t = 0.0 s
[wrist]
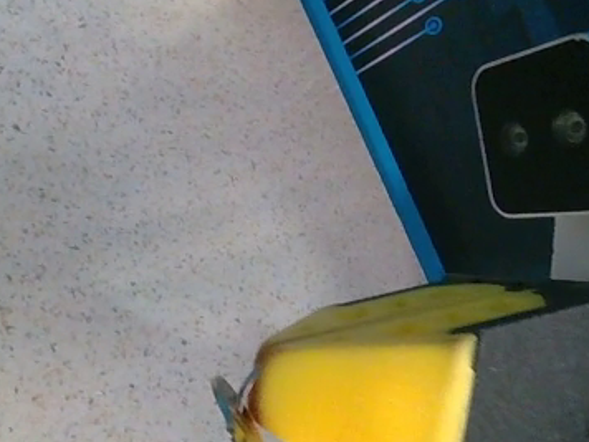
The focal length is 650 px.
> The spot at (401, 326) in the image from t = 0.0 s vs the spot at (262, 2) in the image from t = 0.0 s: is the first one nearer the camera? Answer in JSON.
{"estimate": true}
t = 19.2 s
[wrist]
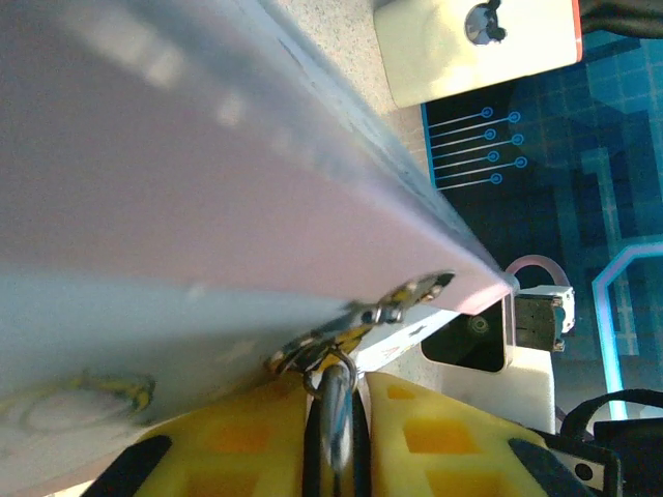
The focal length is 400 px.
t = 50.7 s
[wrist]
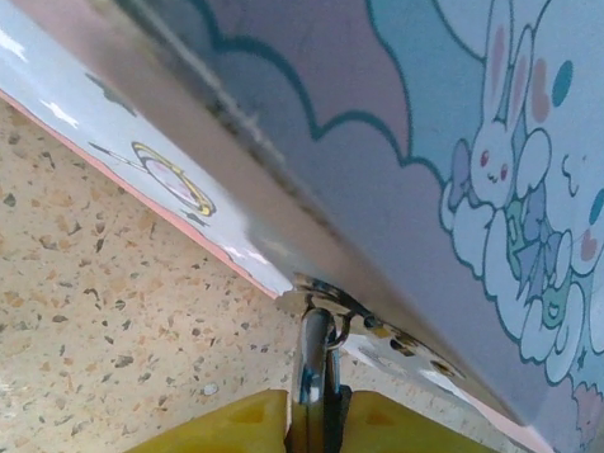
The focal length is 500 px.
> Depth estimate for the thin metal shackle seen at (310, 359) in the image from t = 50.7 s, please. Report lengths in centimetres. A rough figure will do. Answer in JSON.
{"estimate_cm": 7}
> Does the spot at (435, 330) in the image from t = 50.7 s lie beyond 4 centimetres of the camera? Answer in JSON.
{"estimate": true}
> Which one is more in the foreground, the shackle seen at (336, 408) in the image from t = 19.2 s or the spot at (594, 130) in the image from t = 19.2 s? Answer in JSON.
{"estimate": "shackle seen at (336, 408) in the image from t = 19.2 s"}
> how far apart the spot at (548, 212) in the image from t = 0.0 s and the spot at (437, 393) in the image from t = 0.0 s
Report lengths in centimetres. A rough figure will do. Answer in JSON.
{"estimate_cm": 8}
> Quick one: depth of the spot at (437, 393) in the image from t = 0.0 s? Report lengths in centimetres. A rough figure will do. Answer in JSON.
{"estimate_cm": 11}
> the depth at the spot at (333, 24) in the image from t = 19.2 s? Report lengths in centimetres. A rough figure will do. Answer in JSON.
{"estimate_cm": 36}
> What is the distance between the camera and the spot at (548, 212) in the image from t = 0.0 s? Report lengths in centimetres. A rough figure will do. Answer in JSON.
{"estimate_cm": 16}
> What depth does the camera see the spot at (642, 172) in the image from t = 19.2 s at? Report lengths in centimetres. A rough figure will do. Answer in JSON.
{"estimate_cm": 55}
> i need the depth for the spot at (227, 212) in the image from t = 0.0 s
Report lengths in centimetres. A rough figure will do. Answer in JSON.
{"estimate_cm": 44}
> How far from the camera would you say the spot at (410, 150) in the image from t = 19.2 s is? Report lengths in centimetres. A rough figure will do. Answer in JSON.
{"estimate_cm": 55}
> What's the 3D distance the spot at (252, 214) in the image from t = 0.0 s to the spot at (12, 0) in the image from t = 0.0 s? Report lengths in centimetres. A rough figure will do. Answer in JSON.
{"estimate_cm": 20}
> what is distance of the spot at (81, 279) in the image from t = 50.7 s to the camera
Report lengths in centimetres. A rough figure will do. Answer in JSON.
{"estimate_cm": 11}
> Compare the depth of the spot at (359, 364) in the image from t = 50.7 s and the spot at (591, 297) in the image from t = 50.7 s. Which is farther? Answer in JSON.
{"estimate": "spot at (359, 364) in the image from t = 50.7 s"}
